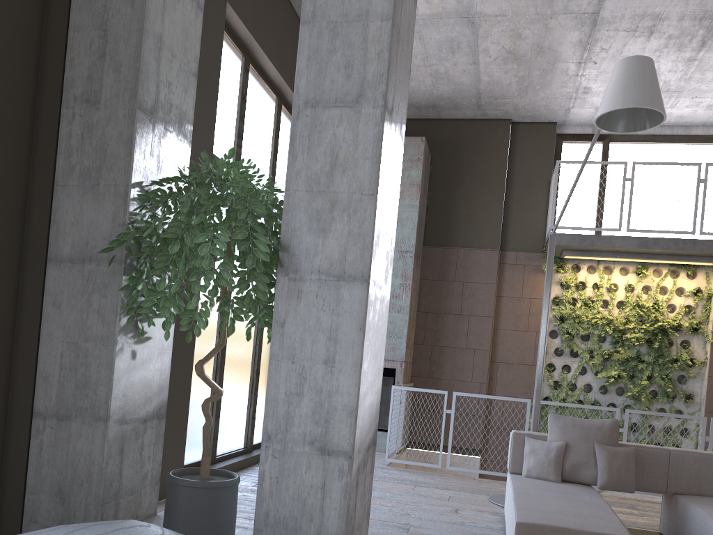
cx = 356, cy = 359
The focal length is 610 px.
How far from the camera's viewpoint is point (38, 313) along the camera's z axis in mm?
2862

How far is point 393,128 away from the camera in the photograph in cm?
270

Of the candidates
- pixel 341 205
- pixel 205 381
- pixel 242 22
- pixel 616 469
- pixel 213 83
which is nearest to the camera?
pixel 341 205

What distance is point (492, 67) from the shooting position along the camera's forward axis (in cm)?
774

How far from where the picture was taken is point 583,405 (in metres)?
7.03

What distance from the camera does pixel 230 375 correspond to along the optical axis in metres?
6.51

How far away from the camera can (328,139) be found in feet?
8.41

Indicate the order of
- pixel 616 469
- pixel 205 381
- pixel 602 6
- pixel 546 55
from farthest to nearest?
pixel 546 55
pixel 602 6
pixel 616 469
pixel 205 381

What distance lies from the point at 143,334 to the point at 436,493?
4.05 meters

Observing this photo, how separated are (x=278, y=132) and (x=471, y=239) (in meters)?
3.54

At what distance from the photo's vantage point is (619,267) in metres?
9.06

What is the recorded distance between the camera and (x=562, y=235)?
327 inches

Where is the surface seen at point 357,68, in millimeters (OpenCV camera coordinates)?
(4, -1210, 2541)

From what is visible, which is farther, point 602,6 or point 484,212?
point 484,212

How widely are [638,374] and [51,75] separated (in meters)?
8.39

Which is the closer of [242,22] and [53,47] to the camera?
[53,47]

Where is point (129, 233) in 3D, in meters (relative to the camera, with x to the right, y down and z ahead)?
(-0.97, -0.54, 2.61)

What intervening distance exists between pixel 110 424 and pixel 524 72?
23.5ft

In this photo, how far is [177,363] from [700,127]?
825 centimetres

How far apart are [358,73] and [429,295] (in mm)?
6972

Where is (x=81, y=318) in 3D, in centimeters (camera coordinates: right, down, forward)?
(-126, -19, 281)

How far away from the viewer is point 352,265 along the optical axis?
8.29 ft
